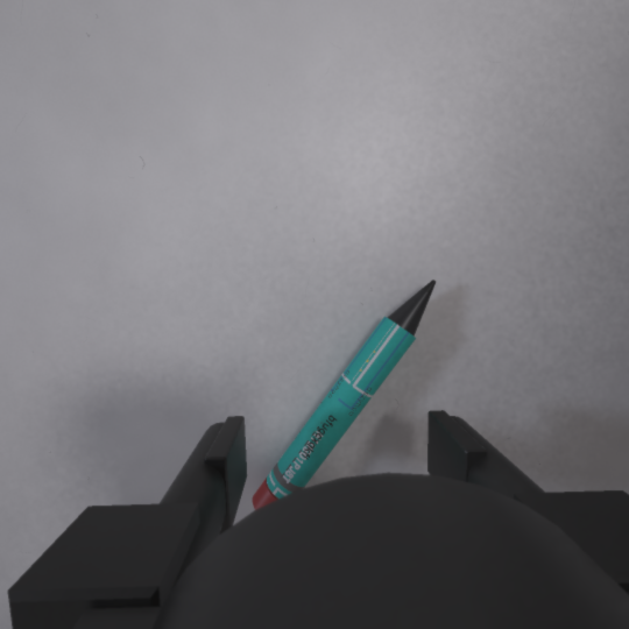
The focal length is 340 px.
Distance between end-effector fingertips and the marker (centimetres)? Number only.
2.1
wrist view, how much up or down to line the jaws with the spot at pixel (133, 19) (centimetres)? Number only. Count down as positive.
-15.8
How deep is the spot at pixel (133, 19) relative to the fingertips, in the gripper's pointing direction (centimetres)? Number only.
2.5
